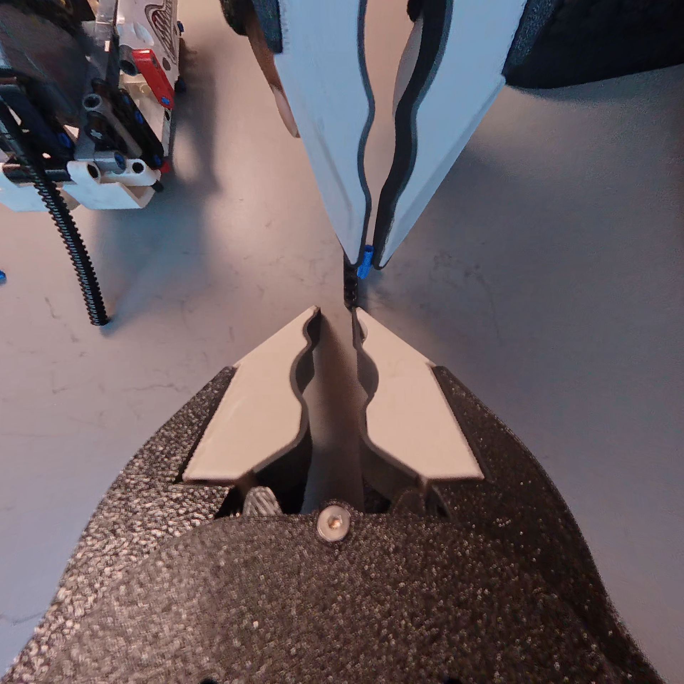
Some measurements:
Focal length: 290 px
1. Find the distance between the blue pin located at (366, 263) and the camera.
4.6 inches
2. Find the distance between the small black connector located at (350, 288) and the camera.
5.9 inches
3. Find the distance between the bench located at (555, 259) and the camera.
6.4 inches
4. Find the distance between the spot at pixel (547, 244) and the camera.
6.5 inches
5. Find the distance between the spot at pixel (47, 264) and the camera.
6.2 inches
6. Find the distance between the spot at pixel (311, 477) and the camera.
5.4 inches
